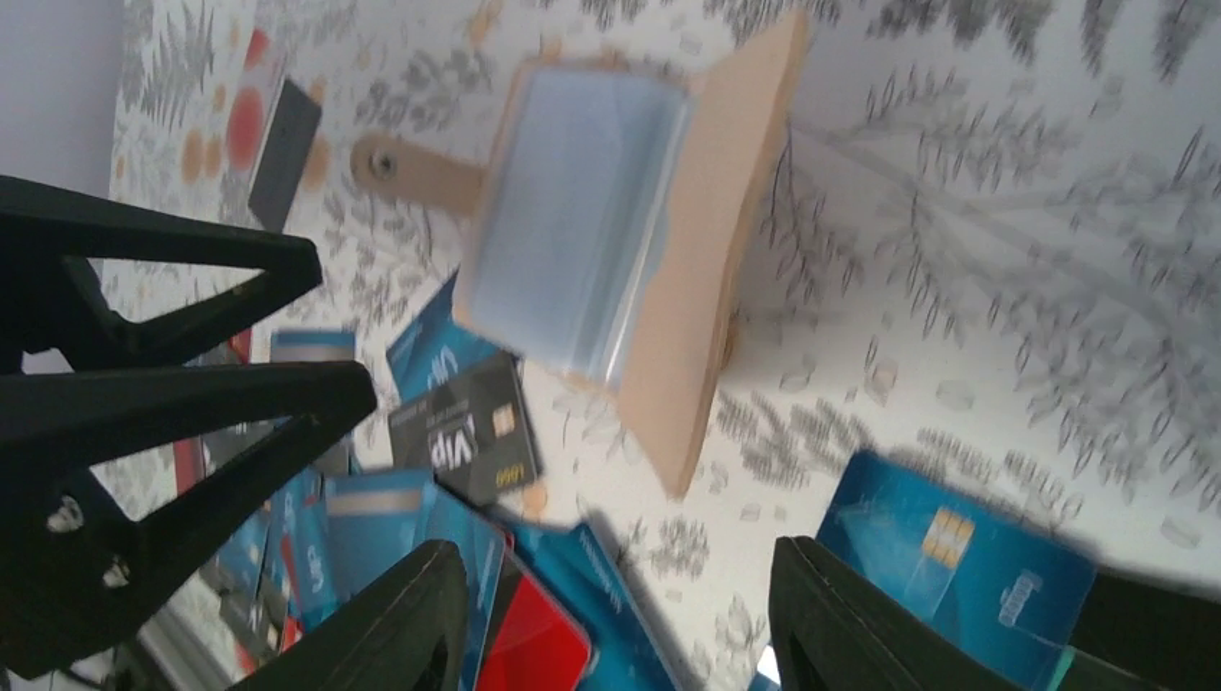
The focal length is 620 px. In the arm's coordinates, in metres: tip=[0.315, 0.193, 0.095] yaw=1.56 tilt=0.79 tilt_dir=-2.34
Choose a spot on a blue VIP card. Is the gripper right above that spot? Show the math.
Blue VIP card: at (989, 582)
Going straight down, the gripper lands at: (825, 495)
Gap right in the image ≈ 0.037 m
Gap up in the image ≈ -0.017 m
Image right, in the arm's axes = (cos(yaw), sin(yaw)) = (cos(1.56), sin(1.56)) = (0.011, 1.000)
Image up, in the arm's axes = (-sin(yaw), cos(yaw)) = (-1.000, 0.011)
Move = gap right × image right + gap up × image up = 0.037 × (0.011, 1.000) + (-0.017) × (-1.000, 0.011) = (0.017, 0.037) m
Target = tip + move = (0.315, 0.193) + (0.017, 0.037) = (0.332, 0.230) m
Distance to move = √(0.017² + 0.037²) = 0.041 m
Lined up (within 0.02 m)? 0.041 ≥ 0.02, so no
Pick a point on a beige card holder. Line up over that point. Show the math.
Beige card holder: at (743, 89)
Going straight down, the gripper lands at: (825, 495)
Gap right in the image ≈ -0.001 m
Gap up in the image ≈ 0.095 m
Image right, in the arm's axes = (cos(yaw), sin(yaw)) = (cos(1.56), sin(1.56)) = (0.011, 1.000)
Image up, in the arm's axes = (-sin(yaw), cos(yaw)) = (-1.000, 0.011)
Move = gap right × image right + gap up × image up = -0.001 × (0.011, 1.000) + 0.095 × (-1.000, 0.011) = (-0.095, 0.000) m
Target = tip + move = (0.315, 0.193) + (-0.095, 0.000) = (0.220, 0.193) m
Distance to move = √((-0.095)² + 0.000²) = 0.095 m
Lined up before moving (within 0.02 m)? 0.095 ≥ 0.02, so no
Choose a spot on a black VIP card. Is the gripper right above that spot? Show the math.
Black VIP card: at (460, 431)
Going straight down, the gripper lands at: (825, 495)
Gap right in the image ≈ -0.147 m
Gap up in the image ≈ 0.012 m
Image right, in the arm's axes = (cos(yaw), sin(yaw)) = (cos(1.56), sin(1.56)) = (0.011, 1.000)
Image up, in the arm's axes = (-sin(yaw), cos(yaw)) = (-1.000, 0.011)
Move = gap right × image right + gap up × image up = -0.147 × (0.011, 1.000) + 0.012 × (-1.000, 0.011) = (-0.014, -0.147) m
Target = tip + move = (0.315, 0.193) + (-0.014, -0.147) = (0.301, 0.046) m
Distance to move = √((-0.014)² + (-0.147)²) = 0.148 m
Lined up (within 0.02 m)? 0.148 ≥ 0.02, so no
